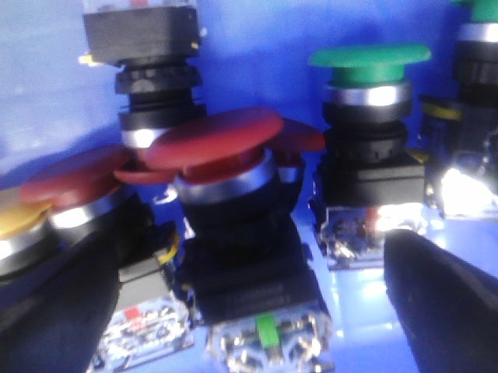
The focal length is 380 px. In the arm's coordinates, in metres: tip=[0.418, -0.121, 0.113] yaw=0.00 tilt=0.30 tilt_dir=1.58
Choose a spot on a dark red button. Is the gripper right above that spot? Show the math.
Dark red button: at (214, 140)
Spot straight below the gripper: (248, 279)
Error right in the image ≈ -0.010 m
Error up in the image ≈ 0.042 m
Image right, in the arm's axes = (cos(yaw), sin(yaw)) = (cos(0.00), sin(0.00)) = (1.000, 0.000)
Image up, in the arm's axes = (-sin(yaw), cos(yaw)) = (0.000, 1.000)
Move = error right × image right + error up × image up = -0.010 × (1.000, 0.000) + 0.042 × (0.000, 1.000) = (-0.010, 0.042) m
Target = tip + move = (0.418, -0.121) + (-0.010, 0.042) = (0.408, -0.079) m
Length of the move = √((-0.010)² + 0.042²) = 0.043 m
Lined up (within 0.02 m)? 0.043 ≥ 0.02, so no
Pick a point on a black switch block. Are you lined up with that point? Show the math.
Black switch block: at (141, 35)
Spot straight below the gripper: (248, 279)
Error right in the image ≈ -0.035 m
Error up in the image ≈ 0.072 m
Image right, in the arm's axes = (cos(yaw), sin(yaw)) = (cos(0.00), sin(0.00)) = (1.000, 0.000)
Image up, in the arm's axes = (-sin(yaw), cos(yaw)) = (0.000, 1.000)
Move = error right × image right + error up × image up = -0.035 × (1.000, 0.000) + 0.072 × (0.000, 1.000) = (-0.035, 0.072) m
Target = tip + move = (0.418, -0.121) + (-0.035, 0.072) = (0.383, -0.049) m
Length of the move = √((-0.035)² + 0.072²) = 0.080 m
Lined up (within 0.02 m)? 0.080 ≥ 0.02, so no
